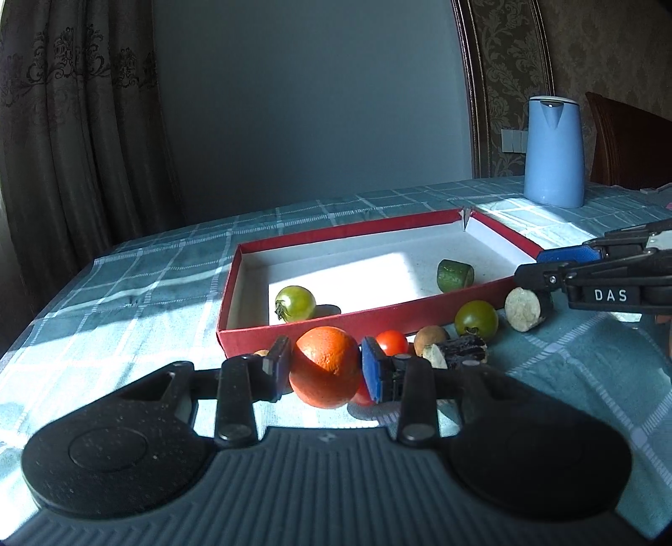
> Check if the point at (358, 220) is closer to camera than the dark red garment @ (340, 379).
not in frame
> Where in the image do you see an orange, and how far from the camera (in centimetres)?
(326, 366), 13.7cm
